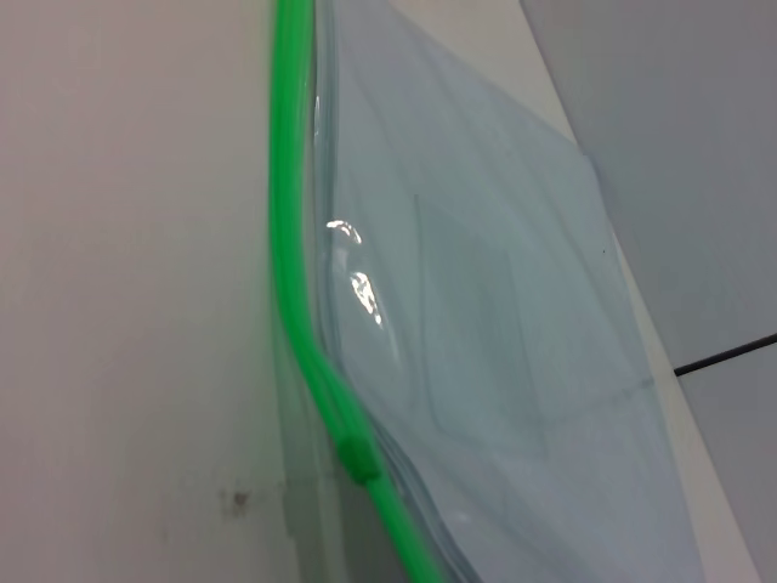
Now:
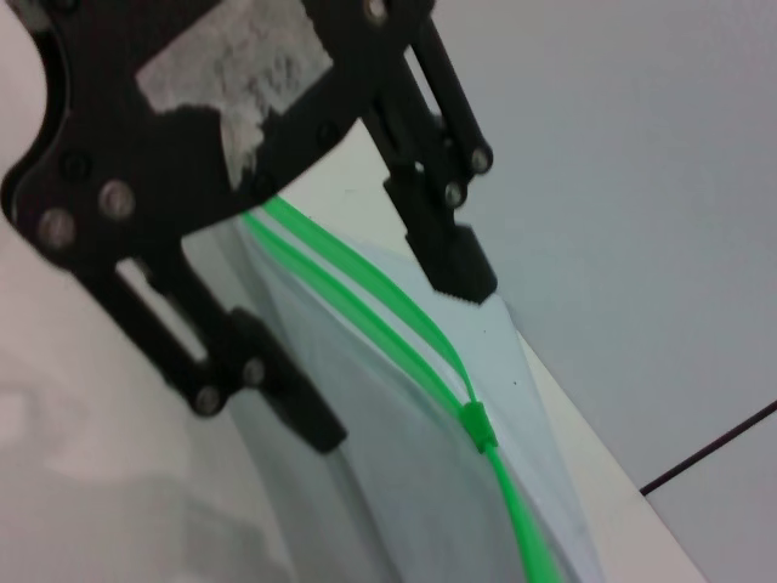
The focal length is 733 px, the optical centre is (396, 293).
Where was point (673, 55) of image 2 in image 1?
out of view
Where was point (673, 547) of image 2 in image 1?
[693, 429]
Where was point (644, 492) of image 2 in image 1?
[677, 373]
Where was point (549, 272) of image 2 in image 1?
[651, 133]
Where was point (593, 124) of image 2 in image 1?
out of view
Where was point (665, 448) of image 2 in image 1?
[717, 333]
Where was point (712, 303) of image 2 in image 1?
out of view
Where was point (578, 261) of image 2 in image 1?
[688, 126]
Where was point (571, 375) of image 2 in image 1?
[639, 244]
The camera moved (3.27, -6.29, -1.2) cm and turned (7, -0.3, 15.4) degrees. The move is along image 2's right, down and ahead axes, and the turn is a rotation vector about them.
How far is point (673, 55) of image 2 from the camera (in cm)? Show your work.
Match in image 1: out of view, so can't triangulate
Estimated depth ≈ 37.5 cm
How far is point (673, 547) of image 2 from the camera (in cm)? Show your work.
Match in image 1: (693, 429)
Lens distortion: small
Without the rotation = (693, 429) rotated by (-7, 0.3, -15.4) degrees = (743, 436)
Shift in y = 436 − 547 = -111 px
Pixels from centre = 436 − 293 = 143 px
Depth = (focal length × move down − pixels from centre × move ahead) / shift = (733 × (-6.29) − 143 × (-1.2)) / (-111) = (-4610.57 − (-171.6)) / (-111) = -4438.97 / (-111) = 40.0 cm
